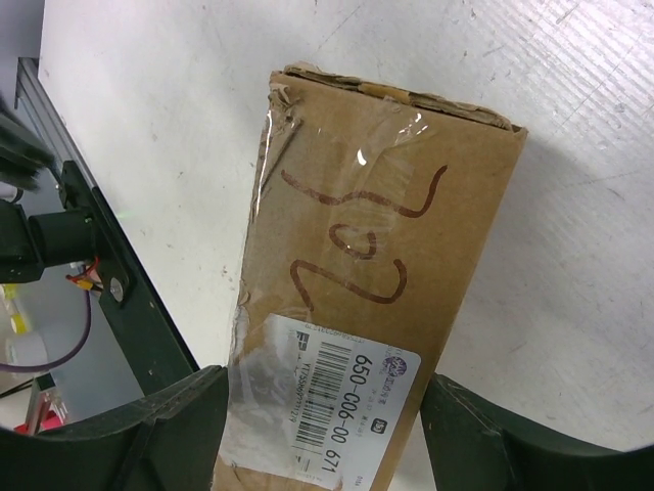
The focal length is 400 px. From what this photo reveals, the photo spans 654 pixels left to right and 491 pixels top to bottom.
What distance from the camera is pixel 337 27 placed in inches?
8.09

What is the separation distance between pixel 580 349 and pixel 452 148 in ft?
0.42

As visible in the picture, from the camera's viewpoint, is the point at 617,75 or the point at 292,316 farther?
the point at 617,75

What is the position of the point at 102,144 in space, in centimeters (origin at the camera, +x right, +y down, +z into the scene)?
(-22.9, -10.2, 41.1)

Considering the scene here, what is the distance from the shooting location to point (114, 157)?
403 mm

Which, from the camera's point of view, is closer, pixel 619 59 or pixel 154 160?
pixel 619 59

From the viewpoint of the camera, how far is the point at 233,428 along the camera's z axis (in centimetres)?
12.7

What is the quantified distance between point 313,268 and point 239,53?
20.5 centimetres

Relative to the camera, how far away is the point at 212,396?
108 millimetres

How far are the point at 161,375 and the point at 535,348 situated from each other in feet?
1.26

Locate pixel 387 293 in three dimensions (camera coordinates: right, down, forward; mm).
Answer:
(17, 13, 109)

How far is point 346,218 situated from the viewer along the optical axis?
0.11m

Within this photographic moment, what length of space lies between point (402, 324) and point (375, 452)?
0.138 ft

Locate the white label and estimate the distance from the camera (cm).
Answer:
[338, 404], 11.8 cm

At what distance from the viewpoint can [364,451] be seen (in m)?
0.12

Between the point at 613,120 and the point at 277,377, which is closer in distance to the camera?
the point at 277,377

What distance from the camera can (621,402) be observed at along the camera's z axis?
0.17m

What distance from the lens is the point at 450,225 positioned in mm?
104
